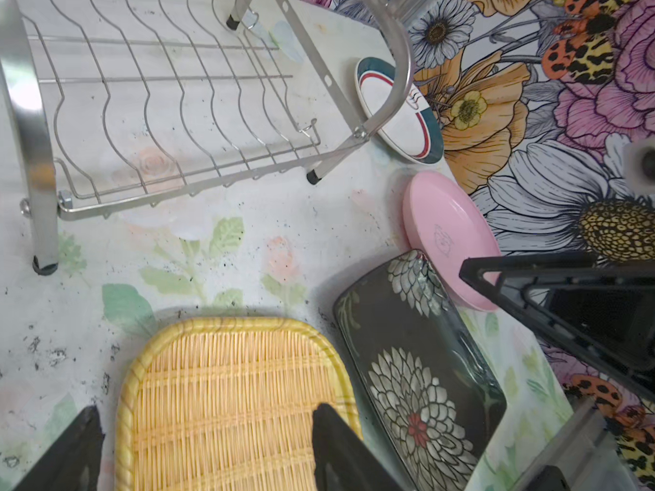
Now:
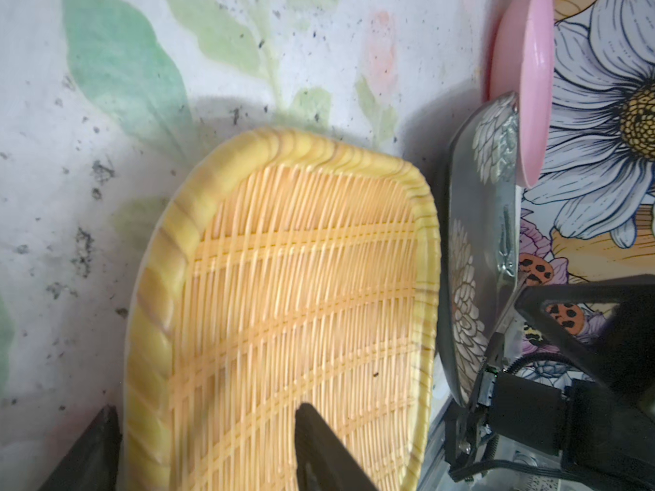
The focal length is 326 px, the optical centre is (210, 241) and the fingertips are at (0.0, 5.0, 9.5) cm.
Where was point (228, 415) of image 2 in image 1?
[177, 471]
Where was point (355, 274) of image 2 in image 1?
[276, 392]
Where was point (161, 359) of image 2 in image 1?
[128, 420]
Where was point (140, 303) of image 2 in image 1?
[121, 399]
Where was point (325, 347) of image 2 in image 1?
[260, 445]
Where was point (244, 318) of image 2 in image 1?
[184, 414]
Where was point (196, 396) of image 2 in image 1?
[152, 451]
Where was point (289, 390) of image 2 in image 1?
[230, 471]
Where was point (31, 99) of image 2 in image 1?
[89, 326]
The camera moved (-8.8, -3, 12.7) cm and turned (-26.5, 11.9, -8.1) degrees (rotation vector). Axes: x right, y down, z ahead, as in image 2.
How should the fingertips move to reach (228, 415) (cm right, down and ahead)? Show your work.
In image 1: (177, 471)
Lens distortion: small
With the camera's turn undone = (177, 471) rotated by (26.5, -11.9, 8.1) degrees = (99, 286)
Shift in x = 99 - 228 = -129 px
Pixels from centre = 99 - 210 = -111 px
Depth = (focal length * move right - pixels from centre * move ahead) / shift = (326 * (-8.8) - (-111) * 12.7) / (-129) = (-2868.8 - (-1409.7)) / (-129) = -1459.1 / (-129) = 11.3 cm
Right of the camera: about 0.6 cm
Down from the camera: about 5.7 cm
From the fingertips = (right, down, depth) - fingertips = (0.6, 5.7, 11.3) - (0.0, 5.0, 9.5) = (0.6, 0.7, 1.8) cm
Between the fingers? maybe
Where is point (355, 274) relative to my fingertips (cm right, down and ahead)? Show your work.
In image 1: (276, 392)
Lens distortion: small
With the camera's turn undone = (276, 392) rotated by (26.5, -11.9, 8.1) degrees = (194, 233)
Shift in x = 194 - 355 = -161 px
Pixels from centre = 194 - 210 = -16 px
Depth = (focal length * move right - pixels from centre * move ahead) / shift = (326 * (-8.8) - (-16) * 12.7) / (-161) = (-2868.8 - (-203.2)) / (-161) = -2665.6 / (-161) = 16.6 cm
Right of the camera = (x - centre x) * depth / focal length = (355 - 210) * 16.6 / 326 = 7.4 cm
Down from the camera = (y - centre y) * depth / focal length = (274 - 241) * 16.6 / 326 = 1.7 cm
From the fingertips = (right, down, depth) - fingertips = (7.4, 1.7, 16.6) - (0.0, 5.0, 9.5) = (7.4, -3.3, 7.1) cm
Between the fingers? no
